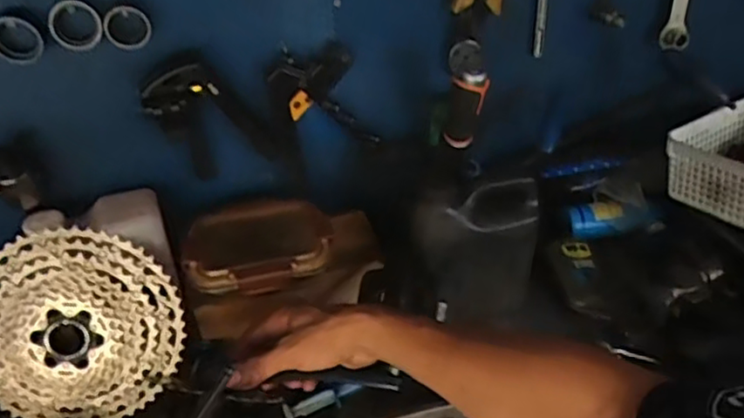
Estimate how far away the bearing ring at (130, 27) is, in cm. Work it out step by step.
Edge pixels: (102, 28), (152, 28)
Physical size ≈ 4.4 cm
Size in pixels = 152 - 102 = 50 px
Focal length ≈ 660 px
Distance = focal length × physical size / size in pixels = 660 × 4.4 / 50 = 58.1 cm
